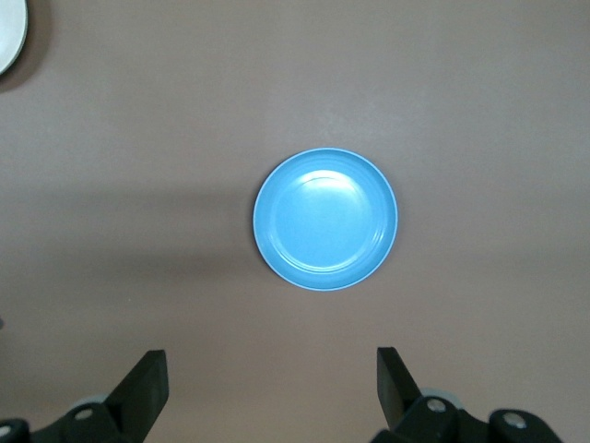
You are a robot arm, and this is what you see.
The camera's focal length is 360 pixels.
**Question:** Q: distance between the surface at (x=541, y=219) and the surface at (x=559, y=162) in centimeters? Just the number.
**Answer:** 8.5

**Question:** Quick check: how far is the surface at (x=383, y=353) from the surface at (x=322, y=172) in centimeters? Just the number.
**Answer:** 36.9

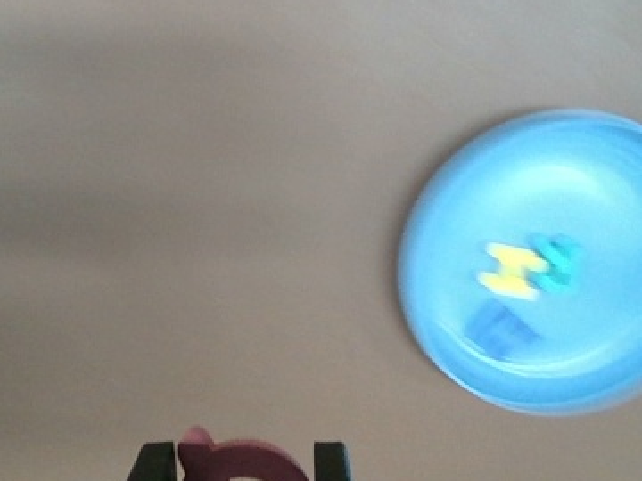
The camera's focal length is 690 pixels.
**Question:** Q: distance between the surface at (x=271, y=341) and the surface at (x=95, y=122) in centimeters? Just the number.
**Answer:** 18.6

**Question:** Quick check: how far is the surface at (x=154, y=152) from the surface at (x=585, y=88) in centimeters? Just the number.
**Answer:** 27.3

